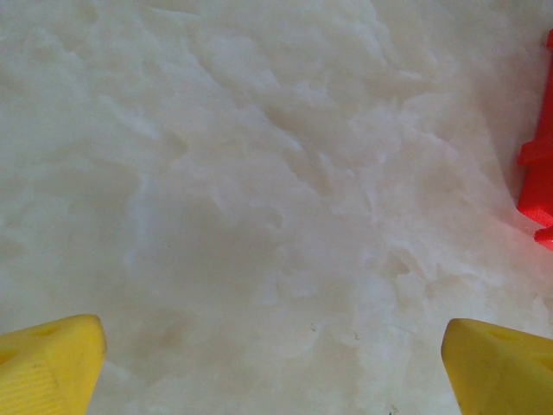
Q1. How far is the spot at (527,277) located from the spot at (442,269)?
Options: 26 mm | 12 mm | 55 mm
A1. 55 mm

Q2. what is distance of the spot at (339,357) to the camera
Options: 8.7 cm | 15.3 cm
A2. 15.3 cm

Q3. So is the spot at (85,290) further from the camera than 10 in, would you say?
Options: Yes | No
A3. No

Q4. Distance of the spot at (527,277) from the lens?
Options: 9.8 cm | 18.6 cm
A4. 18.6 cm

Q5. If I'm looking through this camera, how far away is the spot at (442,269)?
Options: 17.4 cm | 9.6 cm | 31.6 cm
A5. 17.4 cm

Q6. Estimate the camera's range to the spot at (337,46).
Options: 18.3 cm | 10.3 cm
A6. 18.3 cm

